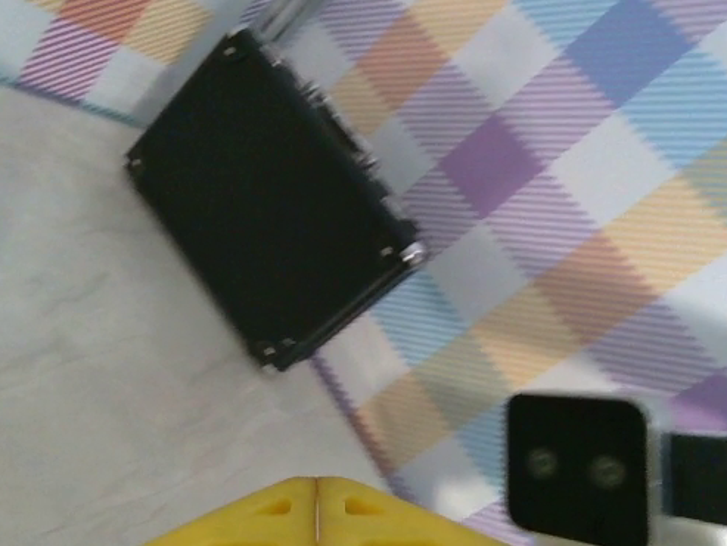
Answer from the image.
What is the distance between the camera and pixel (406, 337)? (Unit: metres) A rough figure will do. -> 0.71 metres
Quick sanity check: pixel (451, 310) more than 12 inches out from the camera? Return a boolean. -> true
